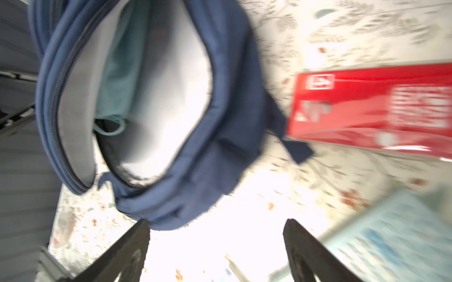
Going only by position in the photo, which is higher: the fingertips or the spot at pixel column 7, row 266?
The fingertips.
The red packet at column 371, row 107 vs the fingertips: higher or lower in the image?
Higher.
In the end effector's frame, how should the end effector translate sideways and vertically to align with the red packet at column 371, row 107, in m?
Right: 0.152 meters, then up: 0.042 meters.
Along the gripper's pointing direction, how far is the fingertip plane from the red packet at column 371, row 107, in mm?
87 millimeters.
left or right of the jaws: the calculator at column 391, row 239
Right.
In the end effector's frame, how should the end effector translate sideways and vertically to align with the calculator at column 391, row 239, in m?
Right: 0.143 meters, then down: 0.041 meters.
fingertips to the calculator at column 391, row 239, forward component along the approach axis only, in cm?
1.8 centimeters.
